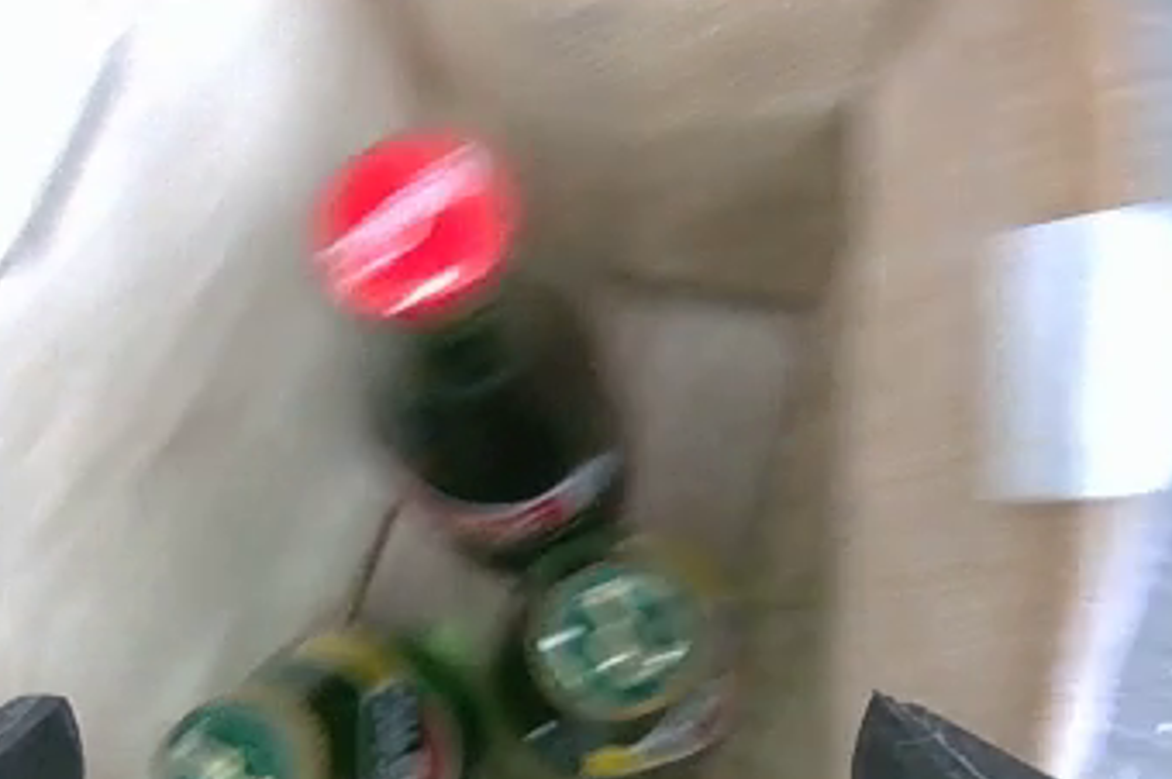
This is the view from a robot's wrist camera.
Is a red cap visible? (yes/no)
yes
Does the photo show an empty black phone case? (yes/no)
no
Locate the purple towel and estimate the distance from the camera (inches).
I don't see any purple towel in this image.
